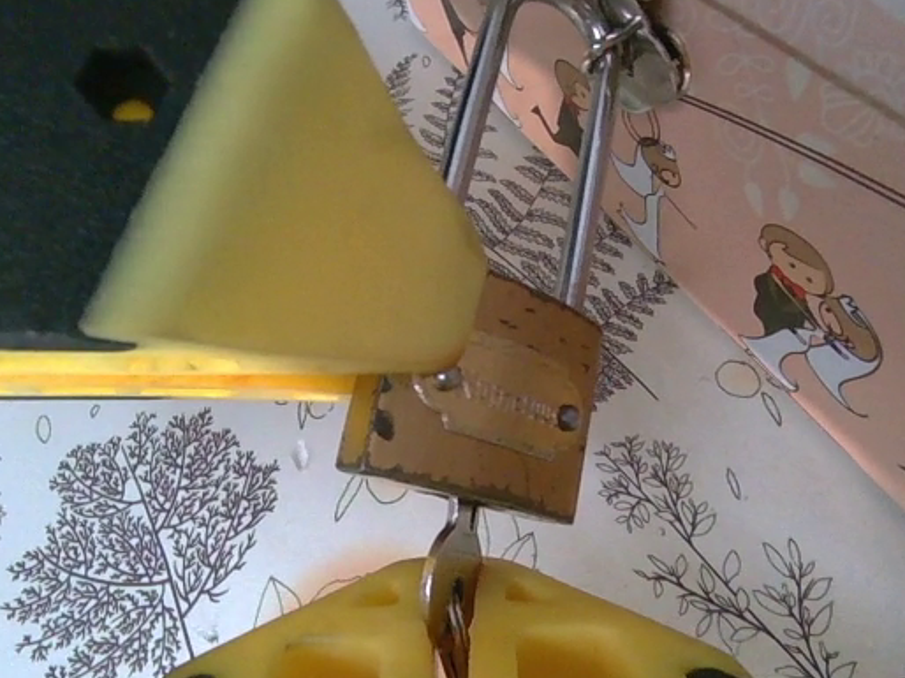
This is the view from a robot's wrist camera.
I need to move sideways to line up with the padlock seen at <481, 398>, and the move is 3 millimetres to the right.
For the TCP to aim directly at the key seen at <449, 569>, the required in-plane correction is 0 millimetres to the left and 12 millimetres up.
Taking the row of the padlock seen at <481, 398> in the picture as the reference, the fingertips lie below it.
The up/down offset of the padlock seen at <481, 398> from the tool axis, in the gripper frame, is 33 millimetres up.
